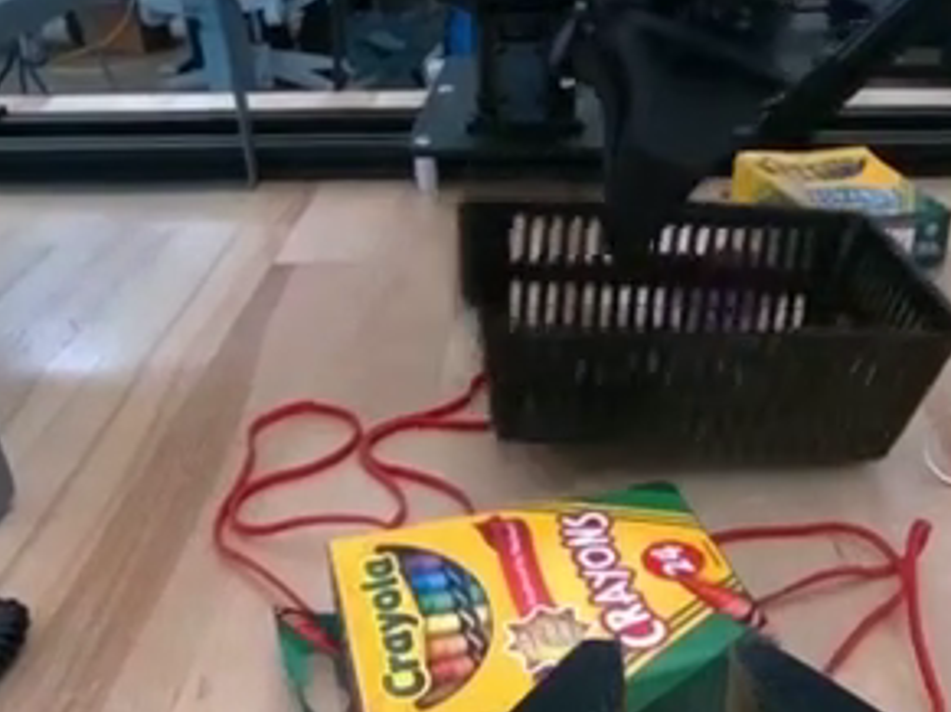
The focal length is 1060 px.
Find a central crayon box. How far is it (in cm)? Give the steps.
Position in the image: (478, 596)
Edge pixels: (346, 680), (751, 604)
Apparent size = √((751 - 346)² + (680 - 604)²) = 412 px
True size ≈ 9.7 cm
Distance = focal length × true size / apparent size = 1060 × 9.7 / 412 = 25.0 cm
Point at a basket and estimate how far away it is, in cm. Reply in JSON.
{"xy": [753, 344], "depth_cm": 30.8}
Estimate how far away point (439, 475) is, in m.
0.35
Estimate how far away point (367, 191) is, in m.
0.58
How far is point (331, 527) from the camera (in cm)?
33.0
